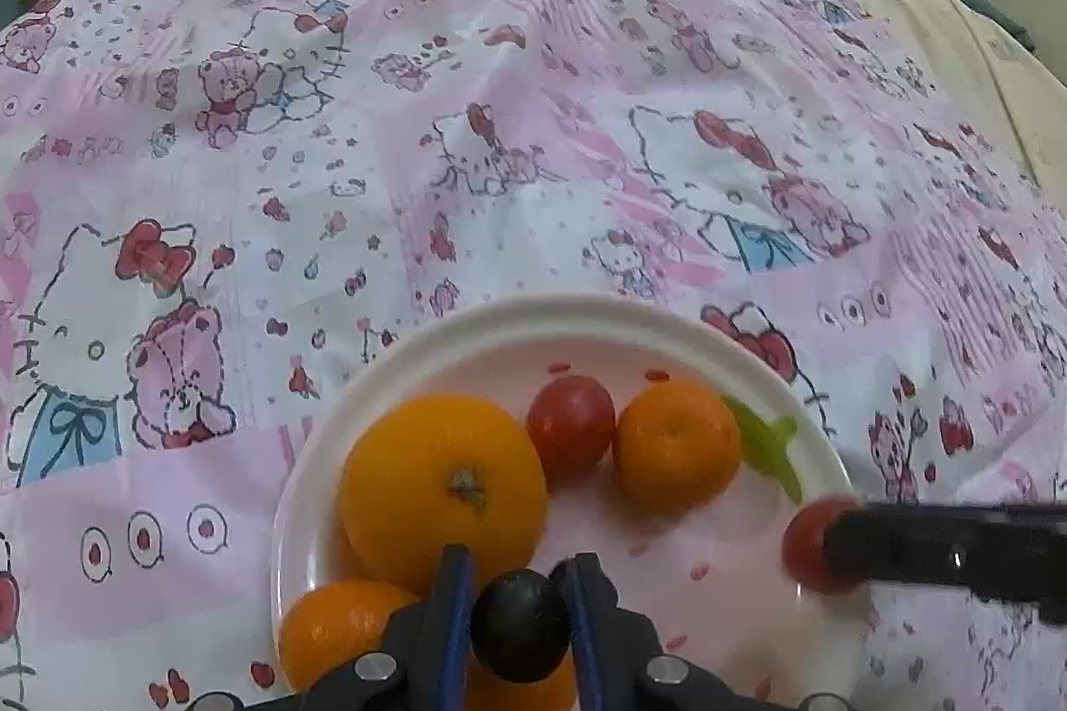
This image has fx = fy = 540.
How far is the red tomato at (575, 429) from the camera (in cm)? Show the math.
Real span ≈ 3.3 cm
Opposite edges: (556, 380), (592, 472)
Span in the image = √((592 − 556)² + (472 − 380)²) = 99 px
Distance from the camera = focal length × real span / span in the image = 540 × 3.3 / 99 = 18.0 cm
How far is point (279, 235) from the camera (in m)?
0.199
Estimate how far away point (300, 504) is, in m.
0.155
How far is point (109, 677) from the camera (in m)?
0.123
